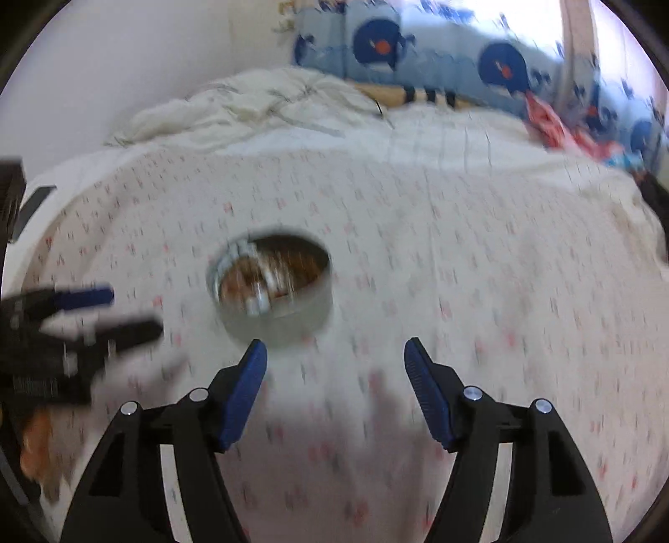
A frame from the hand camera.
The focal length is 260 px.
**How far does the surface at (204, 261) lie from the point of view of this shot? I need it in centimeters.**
24.8 centimeters

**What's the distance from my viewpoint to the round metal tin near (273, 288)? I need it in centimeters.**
18.3 centimeters

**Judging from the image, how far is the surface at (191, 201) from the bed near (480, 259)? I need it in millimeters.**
401 millimeters

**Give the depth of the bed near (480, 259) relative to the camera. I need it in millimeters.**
237 millimeters

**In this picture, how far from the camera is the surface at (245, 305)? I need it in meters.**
0.154 meters

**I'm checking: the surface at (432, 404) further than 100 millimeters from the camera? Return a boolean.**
False

